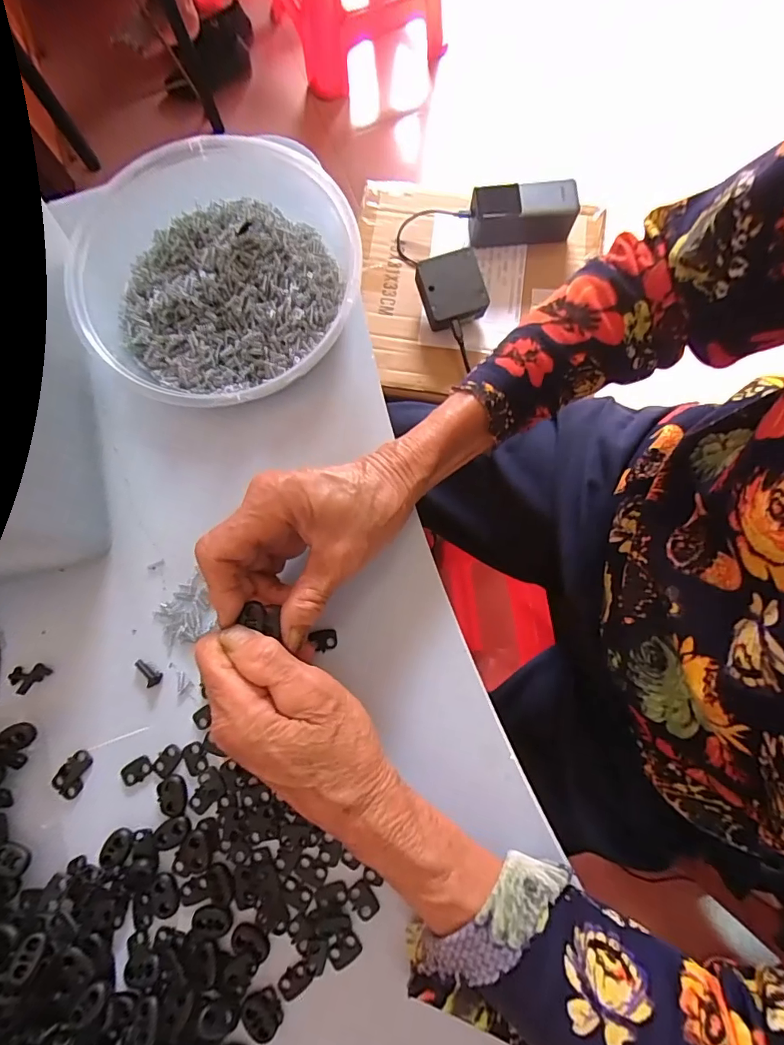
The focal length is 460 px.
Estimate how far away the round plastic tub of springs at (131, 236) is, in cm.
32.2
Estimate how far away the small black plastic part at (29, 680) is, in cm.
29.2
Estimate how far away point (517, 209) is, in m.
0.58
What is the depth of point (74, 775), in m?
0.28
